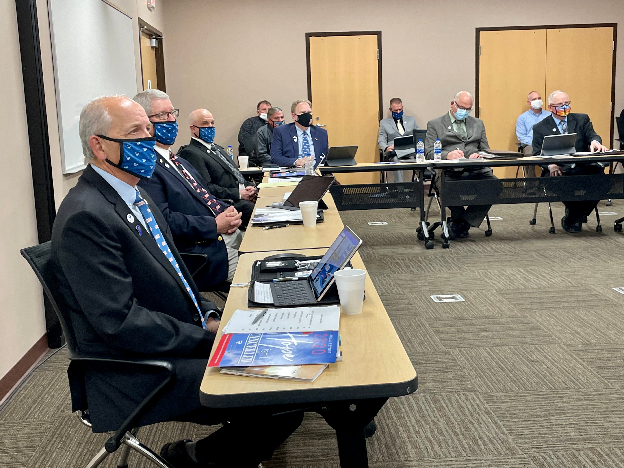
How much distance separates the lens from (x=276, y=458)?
2.04m

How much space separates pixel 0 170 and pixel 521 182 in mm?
4057

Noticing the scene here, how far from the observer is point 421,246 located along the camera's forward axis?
5.16 meters

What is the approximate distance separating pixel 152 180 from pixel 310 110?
3094mm

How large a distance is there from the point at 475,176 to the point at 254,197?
2248 millimetres

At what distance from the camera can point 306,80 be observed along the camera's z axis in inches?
334

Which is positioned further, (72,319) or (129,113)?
(129,113)

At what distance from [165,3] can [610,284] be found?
6888 millimetres

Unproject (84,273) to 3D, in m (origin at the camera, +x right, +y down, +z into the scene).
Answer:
(-0.56, 0.10, 1.41)

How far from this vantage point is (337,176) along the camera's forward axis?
8.32m

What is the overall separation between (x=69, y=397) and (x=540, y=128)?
522 cm

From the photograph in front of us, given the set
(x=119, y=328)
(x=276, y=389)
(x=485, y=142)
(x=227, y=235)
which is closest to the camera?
(x=276, y=389)

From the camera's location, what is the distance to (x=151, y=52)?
7383 mm

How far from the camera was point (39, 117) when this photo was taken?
9.88 feet

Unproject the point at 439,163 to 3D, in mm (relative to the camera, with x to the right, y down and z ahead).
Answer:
(1093, -602, 4926)

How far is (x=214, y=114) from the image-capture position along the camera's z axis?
8.48 meters

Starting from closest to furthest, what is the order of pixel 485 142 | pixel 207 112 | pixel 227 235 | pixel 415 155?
pixel 227 235 → pixel 207 112 → pixel 485 142 → pixel 415 155

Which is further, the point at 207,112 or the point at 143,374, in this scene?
the point at 207,112

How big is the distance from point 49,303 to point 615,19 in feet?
28.9

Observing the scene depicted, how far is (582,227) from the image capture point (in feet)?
18.8

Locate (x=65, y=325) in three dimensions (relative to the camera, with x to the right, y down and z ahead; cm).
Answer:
(-63, 23, 146)

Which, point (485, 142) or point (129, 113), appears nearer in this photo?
point (129, 113)

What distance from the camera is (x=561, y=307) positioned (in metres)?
3.44
